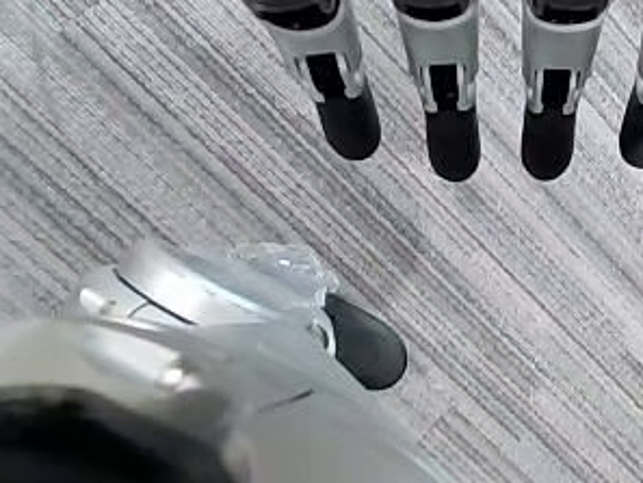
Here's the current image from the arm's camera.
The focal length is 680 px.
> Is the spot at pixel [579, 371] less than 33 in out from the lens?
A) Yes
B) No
A
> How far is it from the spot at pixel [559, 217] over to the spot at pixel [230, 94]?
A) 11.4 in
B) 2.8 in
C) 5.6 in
A
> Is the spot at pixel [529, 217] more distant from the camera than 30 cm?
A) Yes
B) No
A
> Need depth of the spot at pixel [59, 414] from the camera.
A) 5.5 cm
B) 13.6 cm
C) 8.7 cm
B
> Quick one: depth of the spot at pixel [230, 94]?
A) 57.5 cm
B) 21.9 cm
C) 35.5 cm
A
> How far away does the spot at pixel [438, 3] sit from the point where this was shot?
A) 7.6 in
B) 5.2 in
B
